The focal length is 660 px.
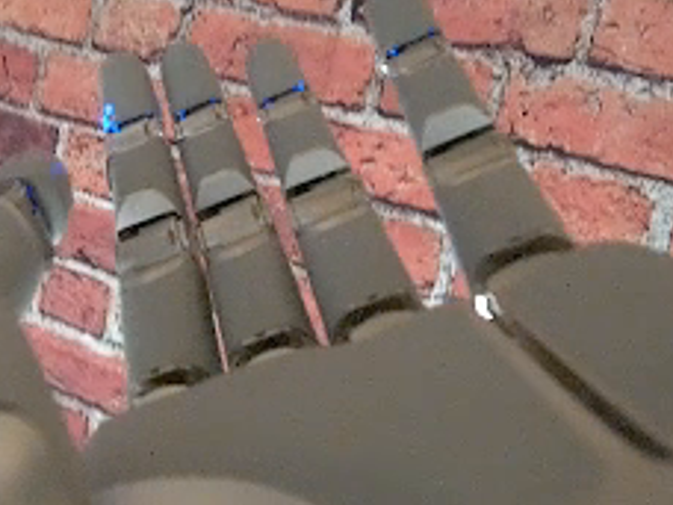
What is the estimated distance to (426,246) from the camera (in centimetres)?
61.4

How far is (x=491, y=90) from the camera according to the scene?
59.4 cm

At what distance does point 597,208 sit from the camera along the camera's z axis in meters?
0.60

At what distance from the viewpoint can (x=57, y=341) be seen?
0.67 meters

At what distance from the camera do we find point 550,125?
0.59m

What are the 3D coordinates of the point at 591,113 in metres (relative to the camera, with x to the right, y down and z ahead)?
(0.195, -0.105, 0.588)

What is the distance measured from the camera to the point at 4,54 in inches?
25.30

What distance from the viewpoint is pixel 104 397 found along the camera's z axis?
0.67 meters

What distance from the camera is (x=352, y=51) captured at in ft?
1.97

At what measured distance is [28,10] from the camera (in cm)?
63.4
